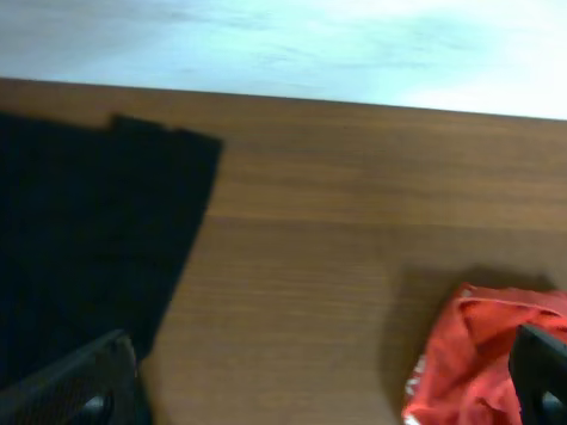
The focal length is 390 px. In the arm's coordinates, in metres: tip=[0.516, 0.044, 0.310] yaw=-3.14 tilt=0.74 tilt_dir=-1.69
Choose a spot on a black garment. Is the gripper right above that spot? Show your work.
Black garment: at (76, 203)
Spot straight below the gripper: (289, 327)
Offset right in the image ~ -0.225 m
Offset up in the image ~ 0.120 m
Image right, in the arm's axes = (cos(yaw), sin(yaw)) = (cos(-3.14), sin(-3.14)) = (-1.000, -0.002)
Image up, in the arm's axes = (-sin(yaw), cos(yaw)) = (0.002, -1.000)
Move = offset right * image right + offset up * image up = -0.225 * (-1.000, -0.002) + 0.120 * (0.002, -1.000) = (0.225, -0.120) m
Target = tip + move = (0.516, 0.044) + (0.225, -0.120) = (0.741, -0.076) m
Distance to move = sqrt(0.225**2 + (-0.120)**2) = 0.255 m
Lined up (within 0.02 m)? 0.255 >= 0.02, so no
